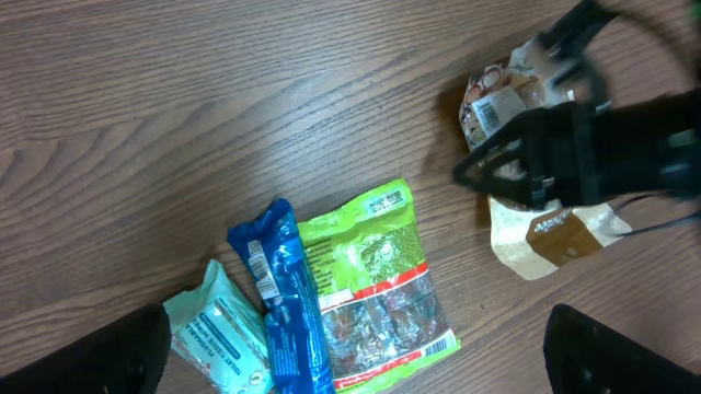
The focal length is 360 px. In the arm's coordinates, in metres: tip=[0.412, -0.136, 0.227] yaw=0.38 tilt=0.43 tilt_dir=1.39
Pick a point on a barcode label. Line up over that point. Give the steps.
Barcode label: pixel (390, 200)
Spot straight below the gripper: (292, 216)
Gap right in the image ≈ 0.092 m
Gap up in the image ≈ 0.009 m
Image right, in the arm's axes = (cos(yaw), sin(yaw)) = (cos(0.38), sin(0.38)) = (0.929, 0.371)
Image up, in the arm's axes = (-sin(yaw), cos(yaw)) = (-0.371, 0.929)
Move = gap right × image right + gap up × image up = 0.092 × (0.929, 0.371) + 0.009 × (-0.371, 0.929) = (0.082, 0.042) m
New position = tip + move = (0.412, -0.136) + (0.082, 0.042) = (0.494, -0.094) m
Length of the move = √(0.082² + 0.042²) = 0.092 m
Lined up already (within 0.02 m)? 0.092 ≥ 0.02, so no
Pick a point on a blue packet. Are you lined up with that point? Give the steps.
Blue packet: pixel (264, 240)
Spot straight below the gripper: (292, 216)
Gap right in the image ≈ -0.023 m
Gap up in the image ≈ -0.018 m
Image right, in the arm's axes = (cos(yaw), sin(yaw)) = (cos(0.38), sin(0.38)) = (0.929, 0.371)
Image up, in the arm's axes = (-sin(yaw), cos(yaw)) = (-0.371, 0.929)
Move = gap right × image right + gap up × image up = -0.023 × (0.929, 0.371) + (-0.018) × (-0.371, 0.929) = (-0.015, -0.025) m
New position = tip + move = (0.412, -0.136) + (-0.015, -0.025) = (0.397, -0.161) m
Length of the move = √((-0.015)² + (-0.025)²) = 0.029 m
Lined up (within 0.02 m)? 0.029 ≥ 0.02, so no
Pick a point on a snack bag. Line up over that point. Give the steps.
Snack bag: pixel (217, 340)
Spot straight below the gripper: (292, 216)
Gap right in the image ≈ -0.061 m
Gap up in the image ≈ -0.098 m
Image right, in the arm's axes = (cos(yaw), sin(yaw)) = (cos(0.38), sin(0.38)) = (0.929, 0.371)
Image up, in the arm's axes = (-sin(yaw), cos(yaw)) = (-0.371, 0.929)
Move = gap right × image right + gap up × image up = -0.061 × (0.929, 0.371) + (-0.098) × (-0.371, 0.929) = (-0.020, -0.114) m
New position = tip + move = (0.412, -0.136) + (-0.020, -0.114) = (0.392, -0.250) m
Length of the move = √((-0.020)² + (-0.114)²) = 0.116 m
Lined up already (within 0.02 m)? 0.116 ≥ 0.02, so no
